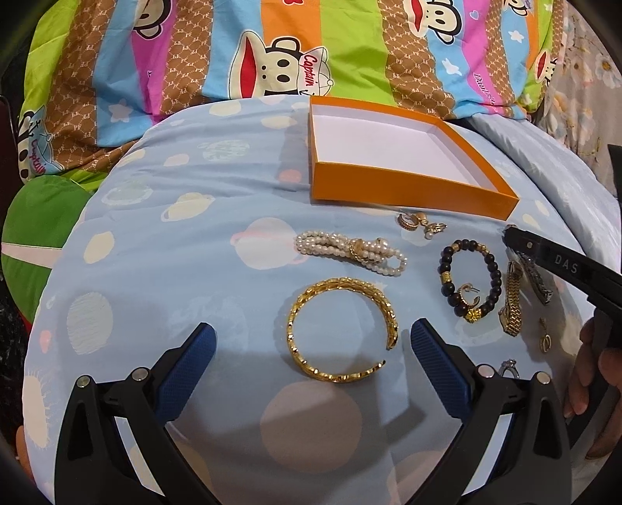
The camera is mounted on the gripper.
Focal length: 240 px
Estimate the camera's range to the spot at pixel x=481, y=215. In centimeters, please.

18.4 cm

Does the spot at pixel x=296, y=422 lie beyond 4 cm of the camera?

yes

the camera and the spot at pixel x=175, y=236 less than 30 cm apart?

yes

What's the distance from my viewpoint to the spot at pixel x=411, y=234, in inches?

6.6 in

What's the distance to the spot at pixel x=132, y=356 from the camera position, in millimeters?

97 mm

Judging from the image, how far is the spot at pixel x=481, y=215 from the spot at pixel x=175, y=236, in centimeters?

26.3 cm

